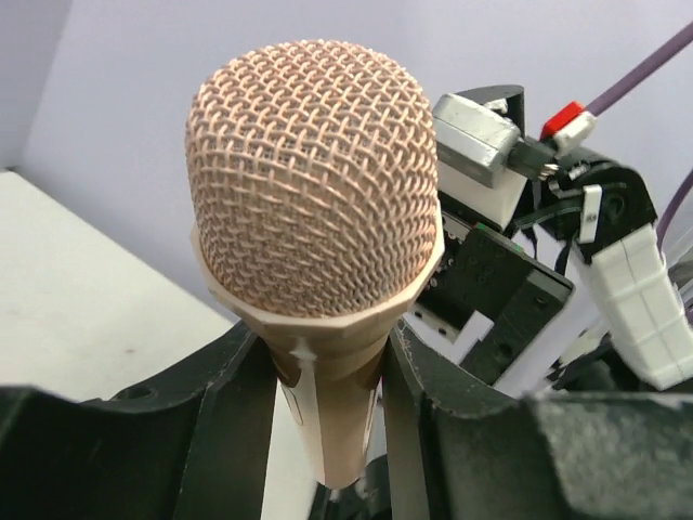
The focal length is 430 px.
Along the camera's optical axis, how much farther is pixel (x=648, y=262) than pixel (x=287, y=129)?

My estimate is 10.1 inches.

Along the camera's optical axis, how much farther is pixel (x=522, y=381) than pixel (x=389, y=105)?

My estimate is 28.2 inches.

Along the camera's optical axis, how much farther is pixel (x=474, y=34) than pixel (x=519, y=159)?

My estimate is 15.5 inches.

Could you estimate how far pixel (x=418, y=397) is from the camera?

Looks like 2.8 inches.

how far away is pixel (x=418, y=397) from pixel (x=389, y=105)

1.9 inches or so.

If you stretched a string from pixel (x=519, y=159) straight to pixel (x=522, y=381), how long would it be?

About 27.1 inches apart.

